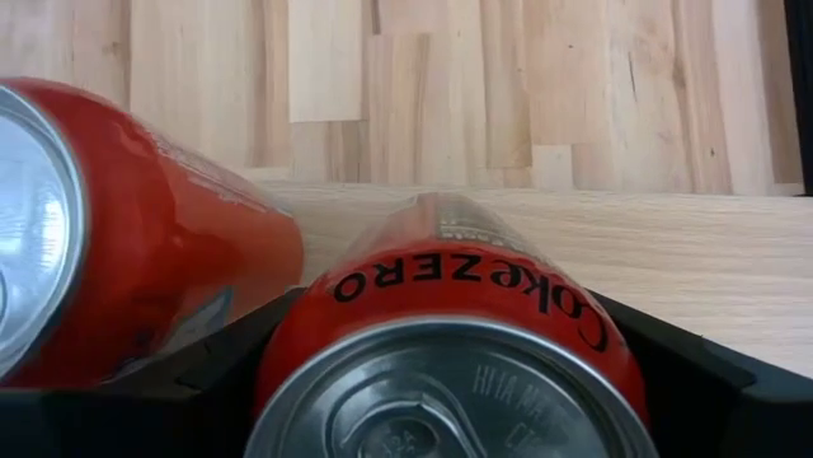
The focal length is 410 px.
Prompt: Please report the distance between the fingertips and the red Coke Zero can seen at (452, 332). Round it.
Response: 5 cm.

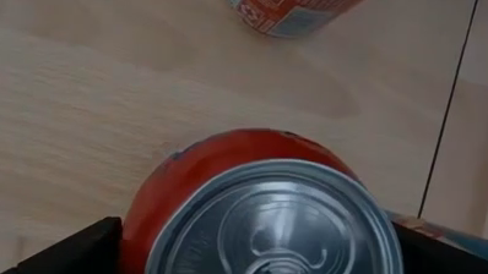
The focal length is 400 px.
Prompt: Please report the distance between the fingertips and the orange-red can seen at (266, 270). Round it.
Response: 3 cm.

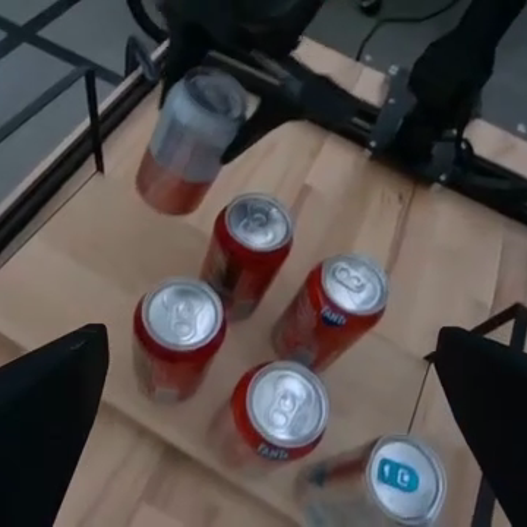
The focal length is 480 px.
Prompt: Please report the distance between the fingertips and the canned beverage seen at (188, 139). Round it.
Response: 28 cm.

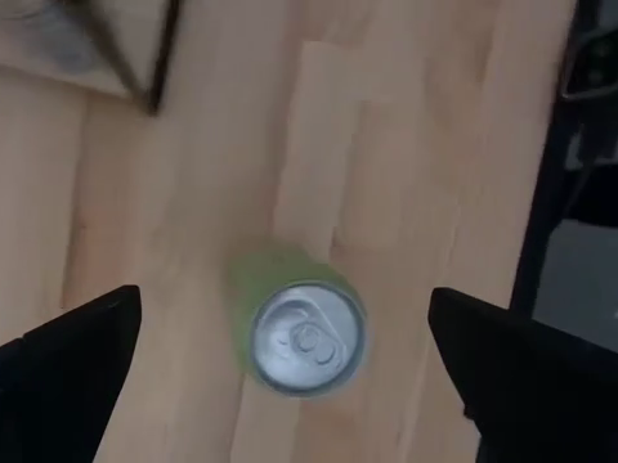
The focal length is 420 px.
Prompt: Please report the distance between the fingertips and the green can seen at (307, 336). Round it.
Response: 8 cm.

